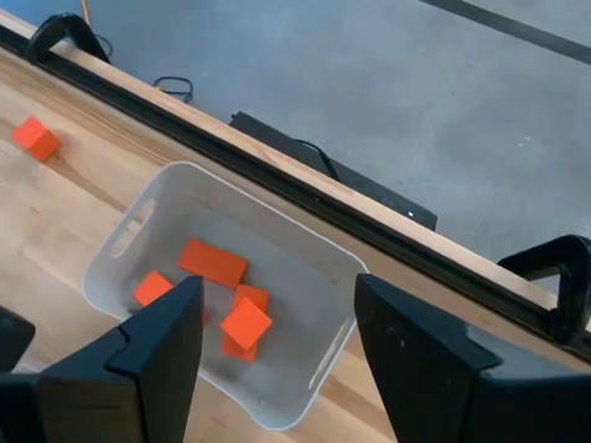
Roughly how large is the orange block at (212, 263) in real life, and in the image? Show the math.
Actual size ≈ 6.0 cm
Edges: (183, 251), (242, 275)
Apparent size = √((242 - 183)² + (275 - 251)²) = 64 px
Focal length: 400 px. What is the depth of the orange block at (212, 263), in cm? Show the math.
Depth = focal length × actual size / apparent size = 400 × 6.0 / 64 = 37.5 cm
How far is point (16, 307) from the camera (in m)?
0.385
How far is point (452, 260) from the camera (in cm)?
36.2
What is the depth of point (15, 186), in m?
0.428
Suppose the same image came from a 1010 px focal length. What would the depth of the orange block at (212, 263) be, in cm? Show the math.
Depth = focal length × actual size / apparent size = 1010 × 6.0 / 64 = 94.7 cm
